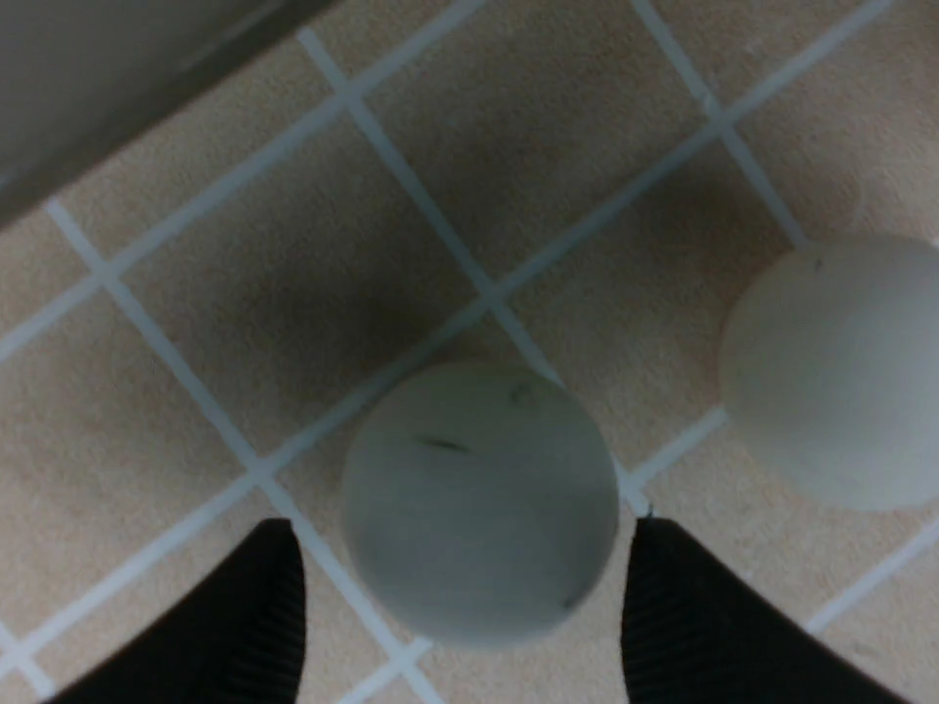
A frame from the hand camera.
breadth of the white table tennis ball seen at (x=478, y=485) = 37 millimeters
